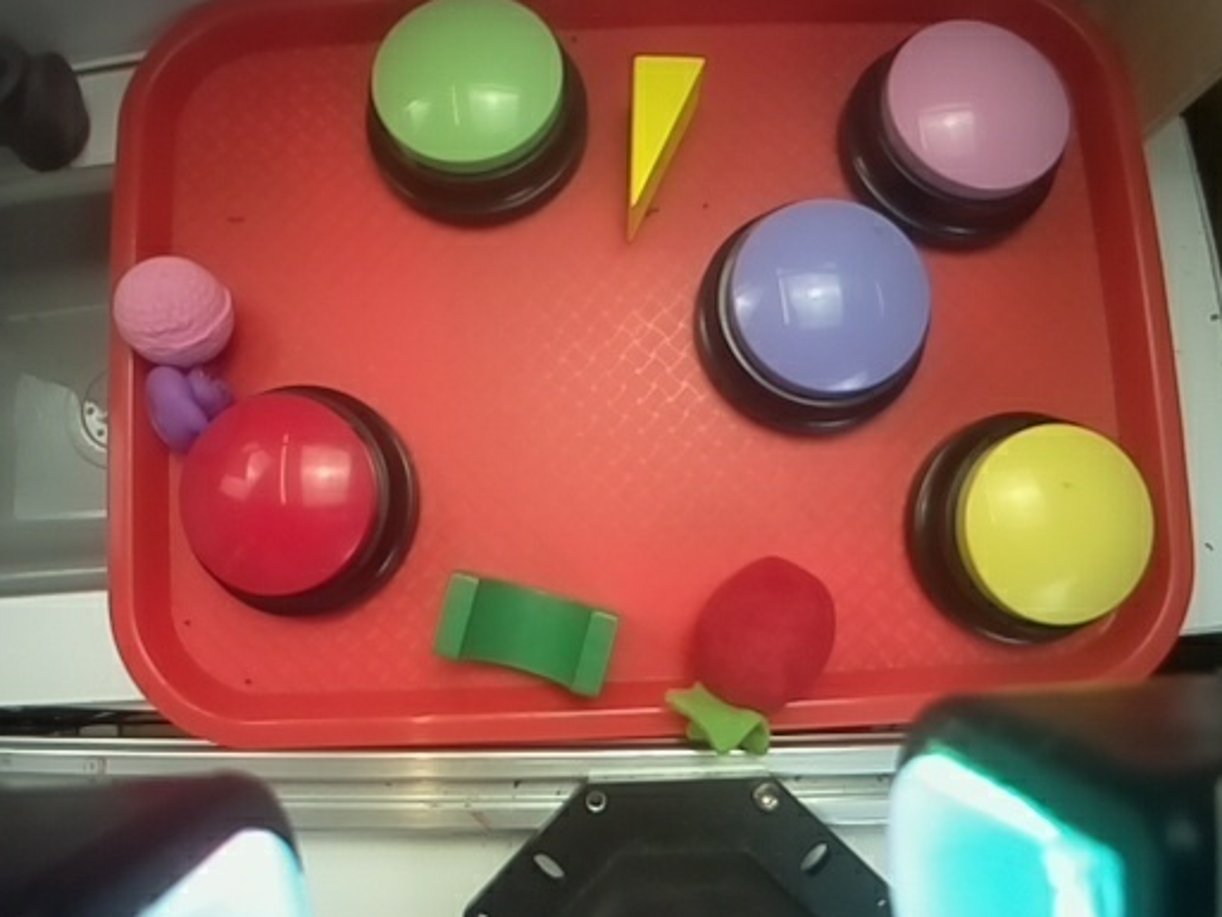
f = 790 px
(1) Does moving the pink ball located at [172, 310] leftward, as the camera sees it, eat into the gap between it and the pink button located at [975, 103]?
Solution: no
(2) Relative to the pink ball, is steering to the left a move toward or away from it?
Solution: toward
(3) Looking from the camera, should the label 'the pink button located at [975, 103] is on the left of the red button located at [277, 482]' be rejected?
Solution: yes
